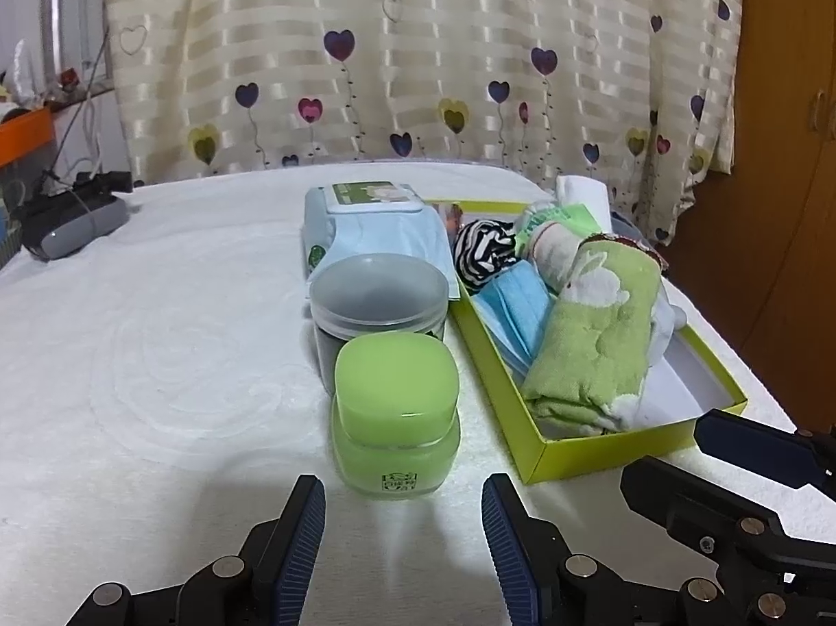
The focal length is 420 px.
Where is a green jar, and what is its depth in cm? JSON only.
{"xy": [396, 418], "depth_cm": 14.7}
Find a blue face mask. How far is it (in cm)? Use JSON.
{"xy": [392, 220], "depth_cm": 25.4}
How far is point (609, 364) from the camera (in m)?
0.175
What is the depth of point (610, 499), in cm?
18.3
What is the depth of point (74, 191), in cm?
36.2
